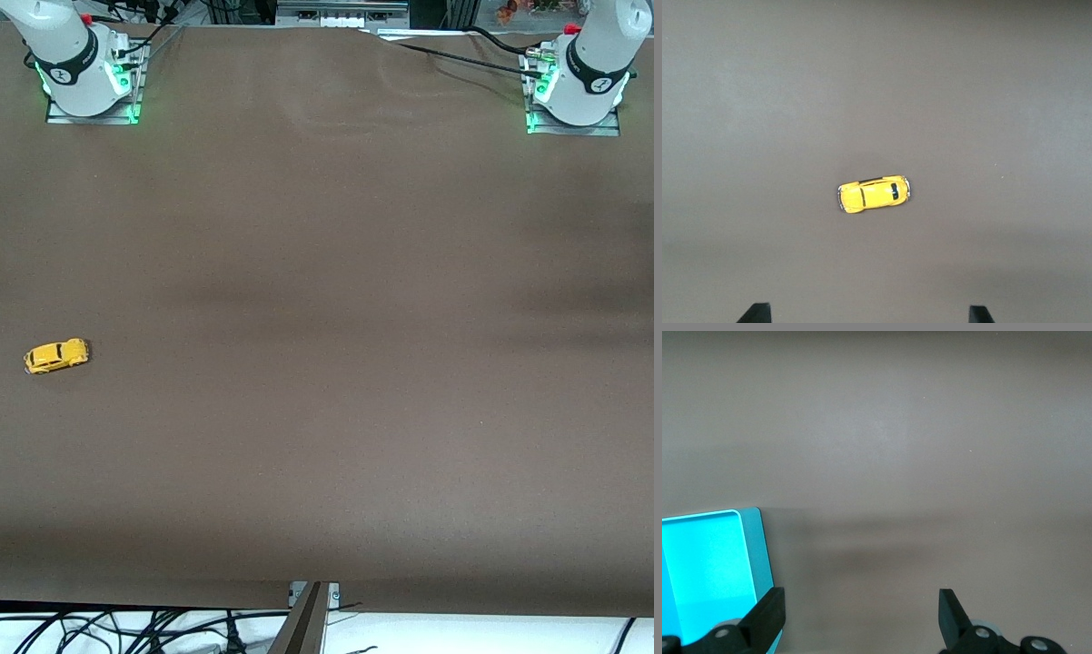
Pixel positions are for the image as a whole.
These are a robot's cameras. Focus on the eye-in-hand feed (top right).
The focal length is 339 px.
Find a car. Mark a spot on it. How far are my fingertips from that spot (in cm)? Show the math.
Where the fingertips would meet: pixel (873, 312), depth: about 16.4 cm
Car: pixel (874, 195), depth: about 51.2 cm
Forward = object depth - fingertip depth = 51.2 - 16.4 = 34.8 cm
Right of the fingertips: about -2.1 cm
Down from the fingertips: about -5.2 cm
Total distance = sqrt(forward^2 + right^2 + down^2) = sqrt(34.8^2 + (-2.1)^2 + (-5.2)^2) = 35.2 cm
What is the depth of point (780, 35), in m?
0.514
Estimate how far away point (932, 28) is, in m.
0.514
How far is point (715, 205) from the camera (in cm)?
54.4
